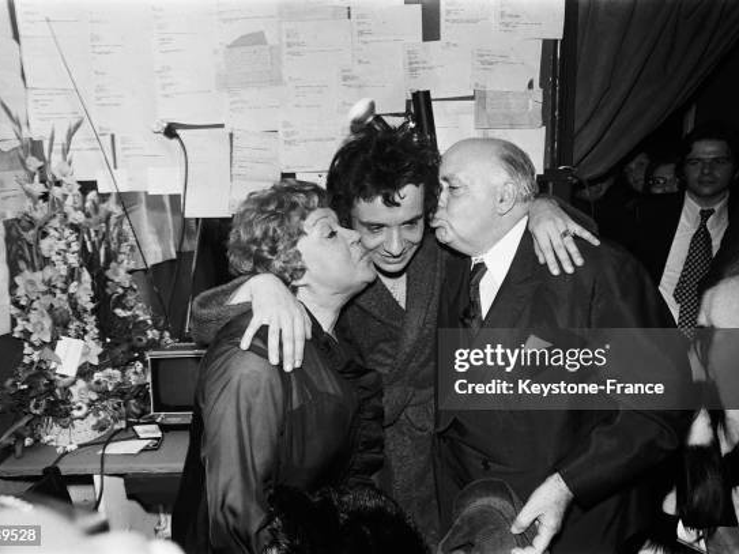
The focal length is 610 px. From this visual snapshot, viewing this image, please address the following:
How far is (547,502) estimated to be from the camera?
126cm

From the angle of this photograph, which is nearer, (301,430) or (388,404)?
(301,430)

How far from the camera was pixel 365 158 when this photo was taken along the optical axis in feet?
5.12

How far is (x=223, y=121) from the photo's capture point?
2.14 m

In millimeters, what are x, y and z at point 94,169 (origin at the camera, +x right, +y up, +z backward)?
(-991, 387, -2172)

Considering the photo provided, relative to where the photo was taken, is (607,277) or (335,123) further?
(335,123)

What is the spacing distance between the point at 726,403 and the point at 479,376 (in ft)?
2.00

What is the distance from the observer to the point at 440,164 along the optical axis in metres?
1.51

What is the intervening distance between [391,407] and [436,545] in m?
0.40

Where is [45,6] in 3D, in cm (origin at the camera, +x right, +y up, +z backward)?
(-111, 92, -206)

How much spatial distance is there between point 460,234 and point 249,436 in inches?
26.2

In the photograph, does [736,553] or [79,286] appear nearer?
[736,553]

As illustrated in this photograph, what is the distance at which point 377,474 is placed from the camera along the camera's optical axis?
64.3 inches

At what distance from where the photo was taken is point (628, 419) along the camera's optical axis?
4.11 ft

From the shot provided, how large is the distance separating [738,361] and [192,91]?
1862 millimetres

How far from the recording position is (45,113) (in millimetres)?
2112

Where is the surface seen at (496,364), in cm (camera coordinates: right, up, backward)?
(29, -20, -140)

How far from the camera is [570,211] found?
1529 millimetres

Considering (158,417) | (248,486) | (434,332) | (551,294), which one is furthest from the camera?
(158,417)

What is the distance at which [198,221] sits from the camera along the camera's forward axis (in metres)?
2.25

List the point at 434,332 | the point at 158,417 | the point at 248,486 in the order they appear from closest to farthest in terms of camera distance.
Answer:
the point at 248,486, the point at 434,332, the point at 158,417

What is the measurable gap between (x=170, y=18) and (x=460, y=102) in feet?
3.43

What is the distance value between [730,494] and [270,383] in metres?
1.14
